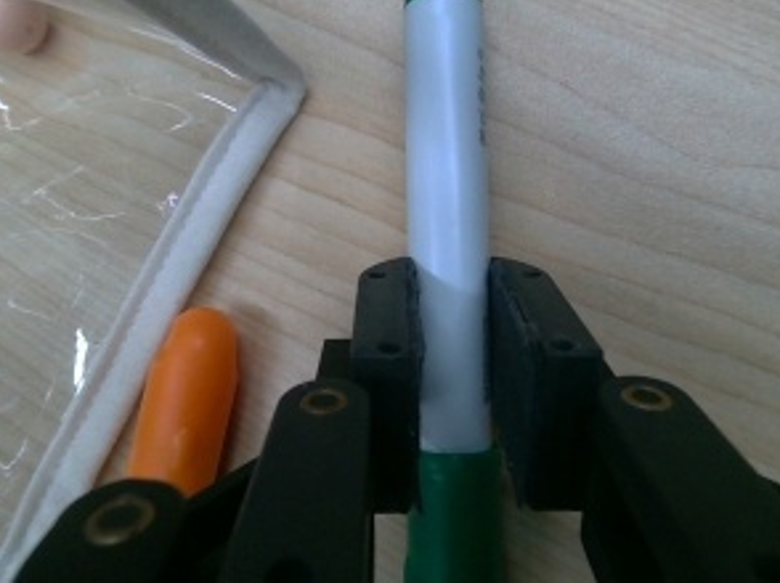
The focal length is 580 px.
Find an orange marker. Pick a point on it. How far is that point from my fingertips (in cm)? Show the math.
Where the fingertips would meet: pixel (445, 298), depth: about 11.2 cm
Orange marker: pixel (192, 377), depth: about 10.8 cm
Ahead = object depth - fingertip depth = 10.8 - 11.2 = -0.4 cm
Right of the fingertips: about -4.8 cm
Down from the fingertips: about 1.5 cm
Distance = sqrt(ahead^2 + right^2 + down^2) = sqrt((-0.4)^2 + (-4.8)^2 + 1.5^2) = 5.0 cm
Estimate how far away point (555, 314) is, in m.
0.07
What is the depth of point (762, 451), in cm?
10.5
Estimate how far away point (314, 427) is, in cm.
6.4
